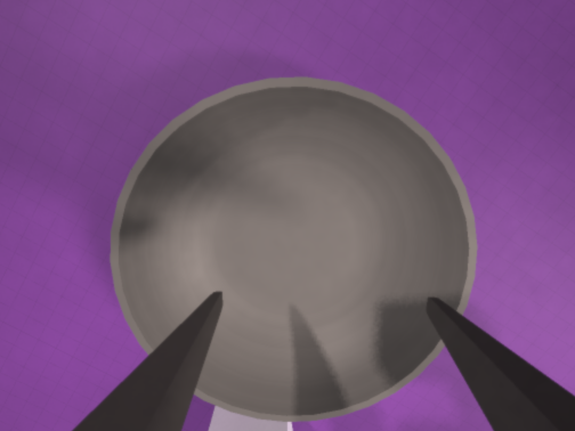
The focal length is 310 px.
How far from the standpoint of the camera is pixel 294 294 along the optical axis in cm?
14.8

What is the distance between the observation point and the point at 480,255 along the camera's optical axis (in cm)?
14.7

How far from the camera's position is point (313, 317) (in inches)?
5.90

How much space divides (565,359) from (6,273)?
28.2cm

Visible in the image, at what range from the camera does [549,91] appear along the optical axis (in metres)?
0.13

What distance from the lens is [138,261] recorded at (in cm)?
12.2

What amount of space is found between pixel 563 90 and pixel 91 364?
25.7 cm

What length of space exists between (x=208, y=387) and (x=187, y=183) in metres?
0.08

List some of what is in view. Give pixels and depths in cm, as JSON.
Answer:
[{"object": "bowl", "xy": [296, 245], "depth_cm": 14.1}]

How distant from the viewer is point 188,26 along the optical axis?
0.12 m

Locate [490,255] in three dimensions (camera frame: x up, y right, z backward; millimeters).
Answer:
(-19, 97, -146)

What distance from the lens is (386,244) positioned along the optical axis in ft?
0.45

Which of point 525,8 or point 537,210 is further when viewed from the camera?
point 537,210

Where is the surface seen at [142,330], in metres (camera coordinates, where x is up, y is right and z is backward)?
(-0.044, -0.056, -0.123)

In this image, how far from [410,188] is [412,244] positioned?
2.6 cm

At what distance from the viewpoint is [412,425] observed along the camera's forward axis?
0.565 ft
